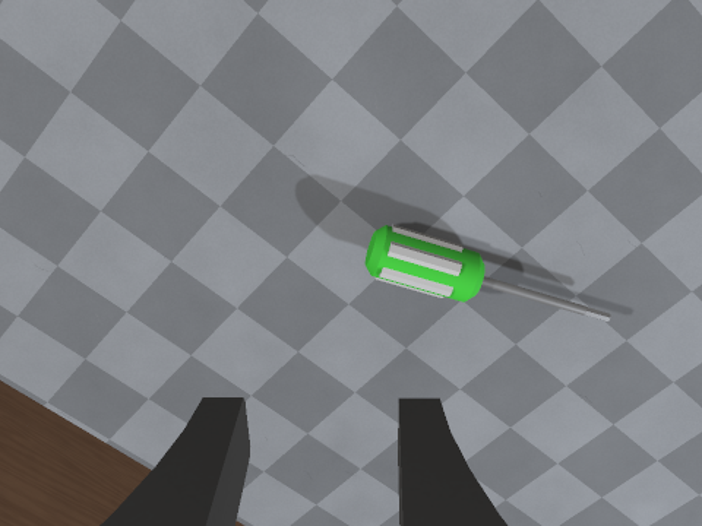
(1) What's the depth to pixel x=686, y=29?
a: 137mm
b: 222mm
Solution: b
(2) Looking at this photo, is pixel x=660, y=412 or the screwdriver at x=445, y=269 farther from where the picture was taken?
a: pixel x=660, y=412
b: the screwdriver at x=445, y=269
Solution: a
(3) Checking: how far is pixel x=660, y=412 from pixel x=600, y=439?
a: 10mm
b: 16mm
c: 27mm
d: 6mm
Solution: c
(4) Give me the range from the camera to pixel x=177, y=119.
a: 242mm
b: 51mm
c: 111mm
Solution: a
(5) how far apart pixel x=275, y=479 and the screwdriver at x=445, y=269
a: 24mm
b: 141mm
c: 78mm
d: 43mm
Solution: b
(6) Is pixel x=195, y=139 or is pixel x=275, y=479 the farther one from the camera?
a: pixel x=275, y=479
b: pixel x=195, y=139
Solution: a
